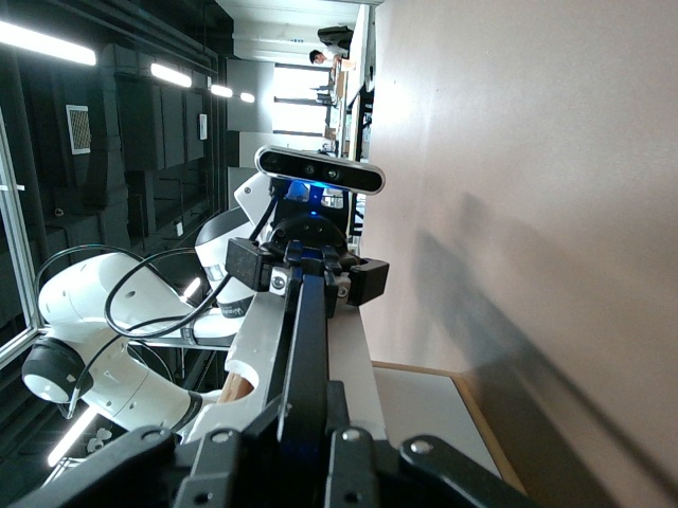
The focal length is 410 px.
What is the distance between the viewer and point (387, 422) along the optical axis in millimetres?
335

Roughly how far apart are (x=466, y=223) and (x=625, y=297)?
0.228m

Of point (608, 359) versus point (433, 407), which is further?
point (433, 407)

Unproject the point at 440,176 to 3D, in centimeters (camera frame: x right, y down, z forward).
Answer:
(12.4, -10.0, 51.5)

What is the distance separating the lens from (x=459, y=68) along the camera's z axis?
46.0 centimetres

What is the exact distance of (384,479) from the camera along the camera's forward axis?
10.7 cm

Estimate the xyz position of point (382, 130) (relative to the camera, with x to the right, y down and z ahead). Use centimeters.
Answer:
(10.6, -32.3, 105.5)

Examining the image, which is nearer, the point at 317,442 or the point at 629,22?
the point at 317,442

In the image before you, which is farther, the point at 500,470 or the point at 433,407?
the point at 433,407

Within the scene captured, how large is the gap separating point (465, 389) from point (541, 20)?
0.309m

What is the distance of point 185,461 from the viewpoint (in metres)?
0.106

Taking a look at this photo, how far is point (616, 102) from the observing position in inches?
8.08

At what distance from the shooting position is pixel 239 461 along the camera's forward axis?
103 millimetres

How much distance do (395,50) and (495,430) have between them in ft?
2.769

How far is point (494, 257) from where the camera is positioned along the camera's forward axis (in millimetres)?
344

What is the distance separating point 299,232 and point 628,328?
21.1 centimetres

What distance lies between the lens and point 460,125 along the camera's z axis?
0.450m

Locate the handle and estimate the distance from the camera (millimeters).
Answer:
(307,327), 174 millimeters
